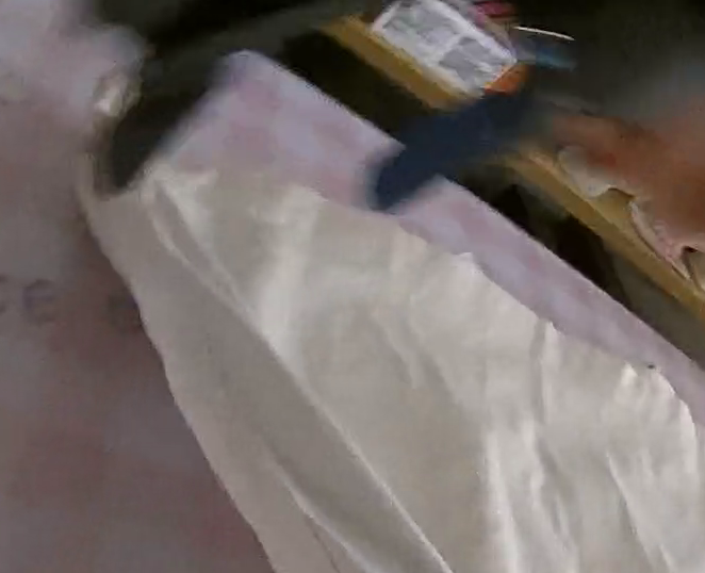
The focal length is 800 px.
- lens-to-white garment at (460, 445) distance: 0.314 meters
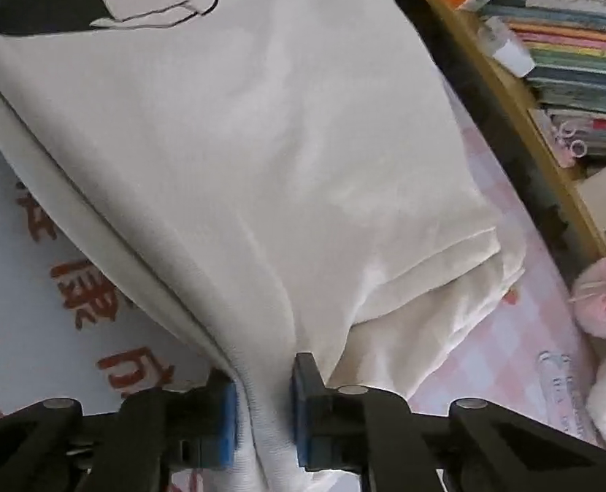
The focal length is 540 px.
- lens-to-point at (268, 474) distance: 0.122 meters
